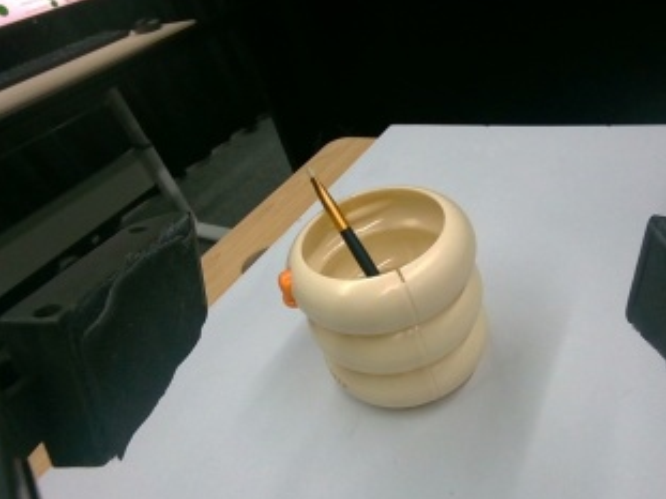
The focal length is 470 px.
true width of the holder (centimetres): 11.1
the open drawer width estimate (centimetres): Not visible
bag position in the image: Not found
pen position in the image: 345,228
